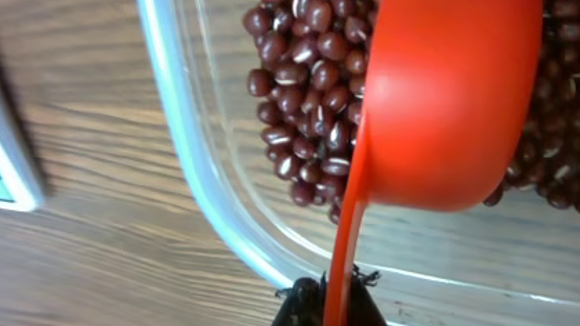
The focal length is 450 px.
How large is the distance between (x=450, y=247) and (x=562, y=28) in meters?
0.096

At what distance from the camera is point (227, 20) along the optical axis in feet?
0.568

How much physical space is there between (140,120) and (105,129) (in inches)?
0.99

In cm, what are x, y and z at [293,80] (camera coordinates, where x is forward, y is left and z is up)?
(12.1, -0.1, 2.2)

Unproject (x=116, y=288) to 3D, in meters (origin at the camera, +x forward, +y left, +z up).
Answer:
(0.293, 0.105, -0.076)

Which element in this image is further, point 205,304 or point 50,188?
point 50,188

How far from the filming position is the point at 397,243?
18.0 centimetres

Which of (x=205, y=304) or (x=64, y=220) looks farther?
(x=64, y=220)

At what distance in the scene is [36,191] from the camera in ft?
0.891

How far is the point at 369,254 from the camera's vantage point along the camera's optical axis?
0.188m

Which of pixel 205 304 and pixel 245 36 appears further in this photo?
pixel 205 304

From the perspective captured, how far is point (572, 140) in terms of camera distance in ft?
0.346

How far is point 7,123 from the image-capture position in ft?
0.835

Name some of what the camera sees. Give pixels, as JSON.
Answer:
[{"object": "red scoop", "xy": [455, 73]}, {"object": "clear tub", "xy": [199, 155]}]

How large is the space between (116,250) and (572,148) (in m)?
0.247

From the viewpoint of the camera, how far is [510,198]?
149mm

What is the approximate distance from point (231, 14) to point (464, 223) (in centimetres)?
11.8

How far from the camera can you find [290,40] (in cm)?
12.1
